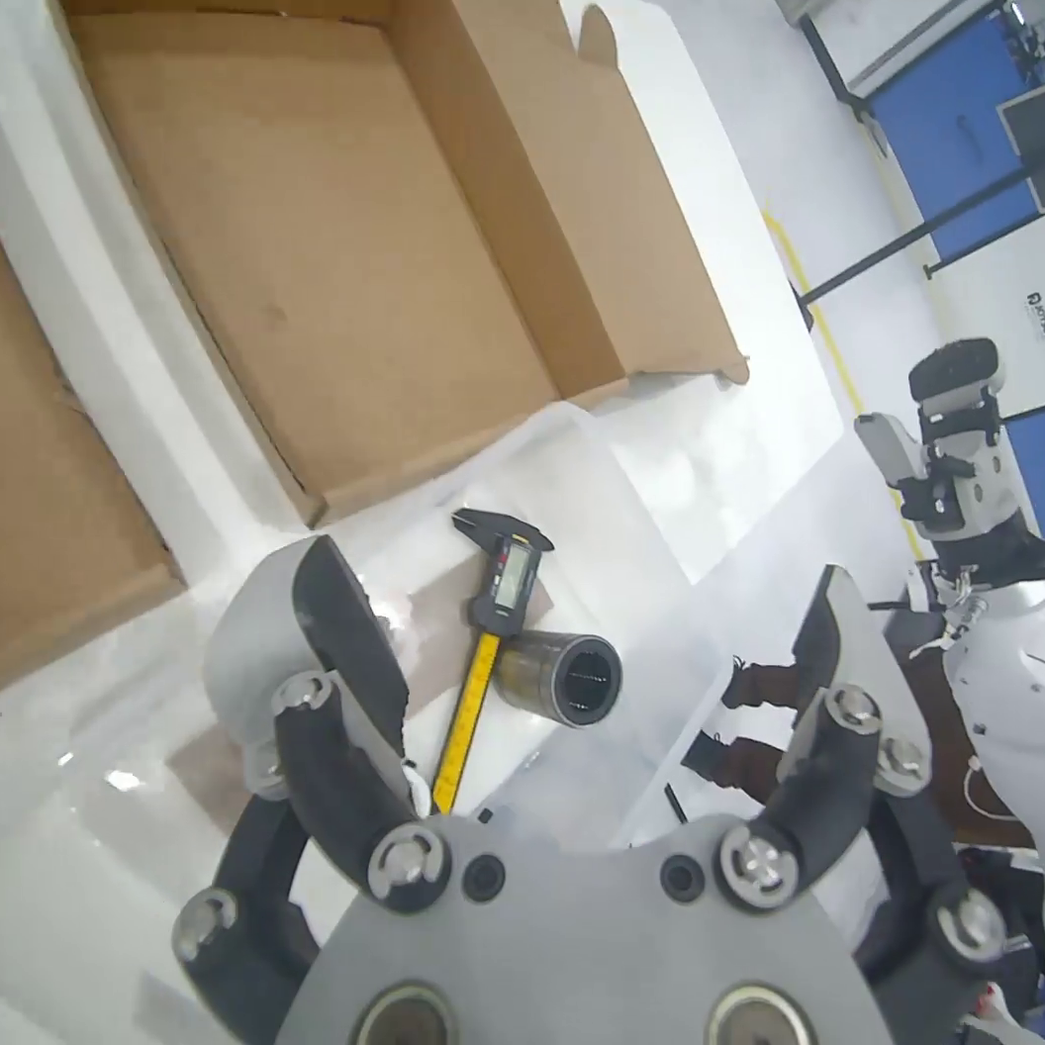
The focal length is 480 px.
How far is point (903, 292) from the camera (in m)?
3.21
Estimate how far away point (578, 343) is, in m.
0.33
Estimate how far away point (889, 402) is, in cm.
273.3
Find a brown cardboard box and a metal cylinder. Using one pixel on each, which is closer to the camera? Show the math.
Brown cardboard box: at (418, 219), depth ≈ 31.2 cm
Metal cylinder: at (567, 680), depth ≈ 26.5 cm
Compare the depths: 26.5 < 31.2
Closer to the camera: metal cylinder
